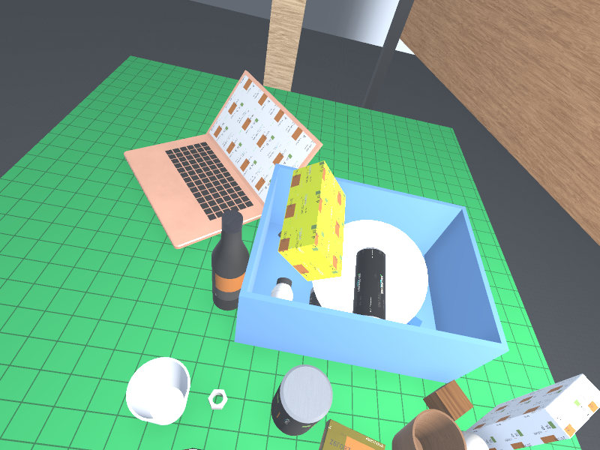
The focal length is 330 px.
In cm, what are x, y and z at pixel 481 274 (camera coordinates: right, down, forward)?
(31.2, 8.6, 56.7)

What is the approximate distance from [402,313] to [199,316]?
14.36 inches

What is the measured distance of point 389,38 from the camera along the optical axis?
238.6cm

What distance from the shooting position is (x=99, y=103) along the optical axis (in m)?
0.949

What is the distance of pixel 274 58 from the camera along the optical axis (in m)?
2.033

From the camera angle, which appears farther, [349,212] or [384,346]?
[349,212]

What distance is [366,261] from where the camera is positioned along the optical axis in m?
0.569

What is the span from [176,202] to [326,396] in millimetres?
522

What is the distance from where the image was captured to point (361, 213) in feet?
2.353

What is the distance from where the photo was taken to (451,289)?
0.649 metres

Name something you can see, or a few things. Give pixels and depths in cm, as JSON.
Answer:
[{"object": "nut", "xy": [214, 394], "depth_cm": 51.3}, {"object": "cup", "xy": [159, 391], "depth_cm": 50.9}, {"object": "can", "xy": [301, 400], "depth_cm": 44.1}, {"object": "box", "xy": [539, 415], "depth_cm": 42.5}]

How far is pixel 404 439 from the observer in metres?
0.474

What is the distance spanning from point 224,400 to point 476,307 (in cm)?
44.0

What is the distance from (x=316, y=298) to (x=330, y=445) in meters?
0.230

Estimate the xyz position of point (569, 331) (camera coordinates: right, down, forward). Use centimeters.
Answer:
(154.5, 61.2, 188.4)

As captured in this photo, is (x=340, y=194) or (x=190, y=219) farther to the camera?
(x=190, y=219)

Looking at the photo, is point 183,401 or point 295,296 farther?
point 295,296

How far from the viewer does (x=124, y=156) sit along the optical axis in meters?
0.816
